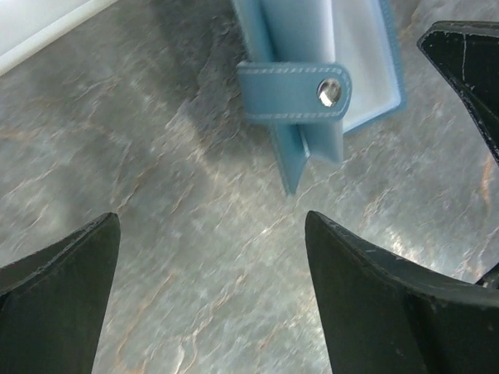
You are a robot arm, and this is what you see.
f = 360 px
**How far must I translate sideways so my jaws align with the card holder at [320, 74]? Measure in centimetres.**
right by 4.0

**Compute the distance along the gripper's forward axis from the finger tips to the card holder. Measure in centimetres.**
3.0

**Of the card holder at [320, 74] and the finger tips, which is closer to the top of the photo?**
the card holder at [320, 74]

